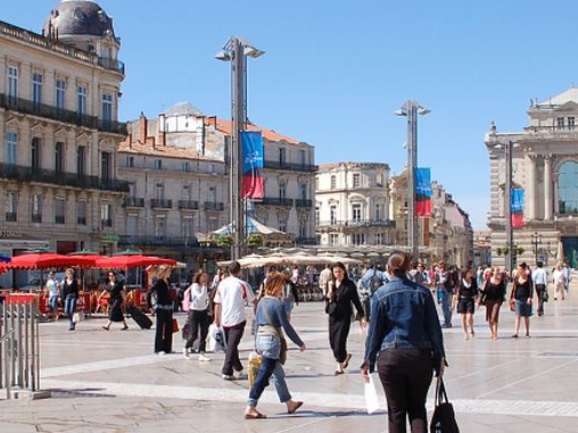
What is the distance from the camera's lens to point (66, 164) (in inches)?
1848

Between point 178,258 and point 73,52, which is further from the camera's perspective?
point 178,258

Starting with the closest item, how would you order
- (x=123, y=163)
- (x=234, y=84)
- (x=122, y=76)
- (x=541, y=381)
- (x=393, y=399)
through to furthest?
(x=393, y=399) → (x=541, y=381) → (x=234, y=84) → (x=122, y=76) → (x=123, y=163)

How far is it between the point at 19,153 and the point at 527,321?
1120 inches

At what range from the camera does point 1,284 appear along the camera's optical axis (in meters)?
43.5

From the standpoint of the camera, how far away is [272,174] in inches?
3099

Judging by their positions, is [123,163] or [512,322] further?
[123,163]

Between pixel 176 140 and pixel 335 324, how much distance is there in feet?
212

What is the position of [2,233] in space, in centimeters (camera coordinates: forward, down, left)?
(4247, 70, 1177)

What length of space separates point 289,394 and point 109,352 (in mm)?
7817

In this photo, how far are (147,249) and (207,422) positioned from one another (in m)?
56.8

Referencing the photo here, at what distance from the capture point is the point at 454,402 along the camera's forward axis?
1115 centimetres

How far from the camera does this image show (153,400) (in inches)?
458

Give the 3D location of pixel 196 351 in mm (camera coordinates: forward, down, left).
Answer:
(17485, 2290, 1569)

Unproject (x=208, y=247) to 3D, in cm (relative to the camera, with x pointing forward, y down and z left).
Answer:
(6962, 207, 540)

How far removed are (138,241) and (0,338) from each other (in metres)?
54.5

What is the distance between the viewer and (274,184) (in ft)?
260

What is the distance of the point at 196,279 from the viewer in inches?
637

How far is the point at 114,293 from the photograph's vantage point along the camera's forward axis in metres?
23.7

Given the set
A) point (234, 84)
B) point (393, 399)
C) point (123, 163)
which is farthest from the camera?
point (123, 163)

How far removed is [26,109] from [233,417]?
35795mm

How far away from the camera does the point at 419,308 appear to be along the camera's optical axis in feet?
23.5

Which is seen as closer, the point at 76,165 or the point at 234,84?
the point at 234,84
